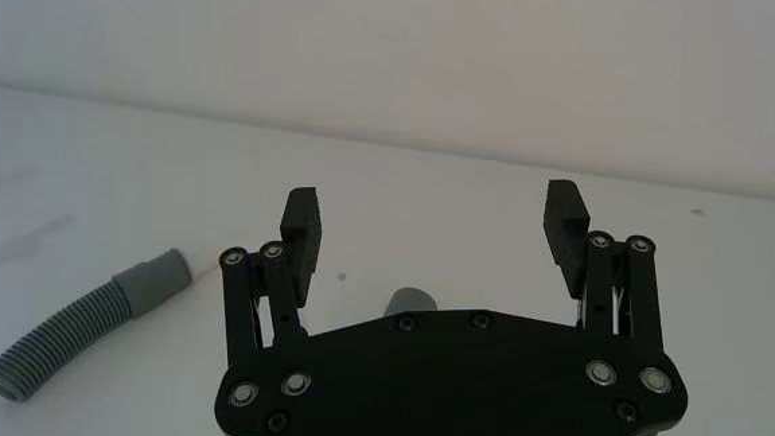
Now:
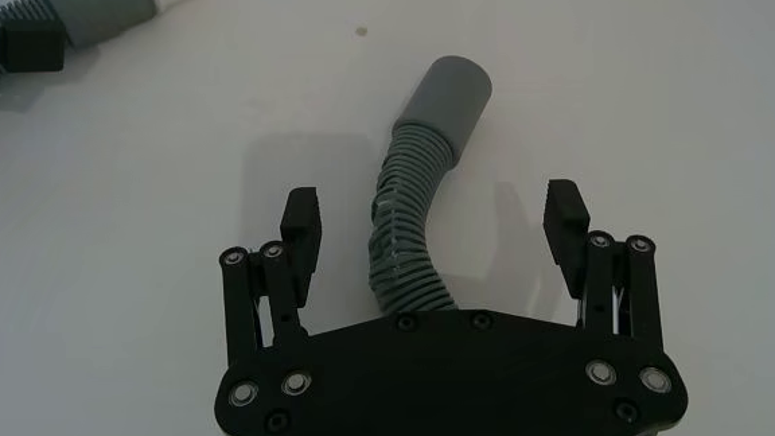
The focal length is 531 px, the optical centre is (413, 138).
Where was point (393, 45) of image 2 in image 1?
[365, 283]
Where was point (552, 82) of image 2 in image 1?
[487, 296]
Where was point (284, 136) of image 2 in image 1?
hidden
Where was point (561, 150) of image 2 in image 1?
hidden
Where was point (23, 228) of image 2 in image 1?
out of view
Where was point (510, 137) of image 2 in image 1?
hidden
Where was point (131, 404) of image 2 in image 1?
out of view
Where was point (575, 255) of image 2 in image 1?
on the gripper
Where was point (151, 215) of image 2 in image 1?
out of view
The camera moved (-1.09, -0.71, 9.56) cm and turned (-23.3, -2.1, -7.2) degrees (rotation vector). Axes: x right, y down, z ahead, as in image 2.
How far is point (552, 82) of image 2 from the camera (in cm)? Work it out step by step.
Match in image 1: (487, 296)
Lens distortion: small
With the camera's turn undone = (487, 296) rotated by (23.3, 2.1, 7.2) degrees = (498, 85)
Disparity in x = 498 - 552 = -54 px
Pixels from centre = 498 - 413 = 85 px
Depth = (focal length × move right - pixels from centre × move ahead) / disparity = (531 × (-1.09) - 85 × 9.56) / (-54) = (-578.79 - 812.6) / (-54) = -1391.39 / (-54) = 25.8 cm
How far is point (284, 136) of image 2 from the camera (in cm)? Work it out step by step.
Match in image 1: hidden, so can't triangulate
Depth ≈ 21.1 cm
